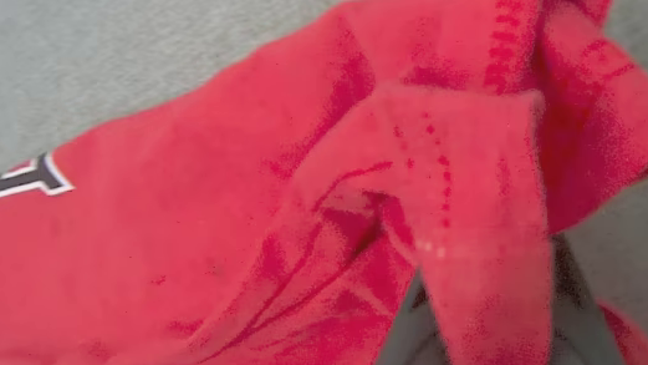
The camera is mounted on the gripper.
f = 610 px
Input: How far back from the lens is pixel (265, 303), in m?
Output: about 0.176m
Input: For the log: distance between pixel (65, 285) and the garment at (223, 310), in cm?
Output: about 8.6cm
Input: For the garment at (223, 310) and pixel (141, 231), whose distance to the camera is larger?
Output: pixel (141, 231)
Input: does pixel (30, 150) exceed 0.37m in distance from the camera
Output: no
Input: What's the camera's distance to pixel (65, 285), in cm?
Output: about 24.1cm
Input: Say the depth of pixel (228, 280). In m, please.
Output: about 0.192m
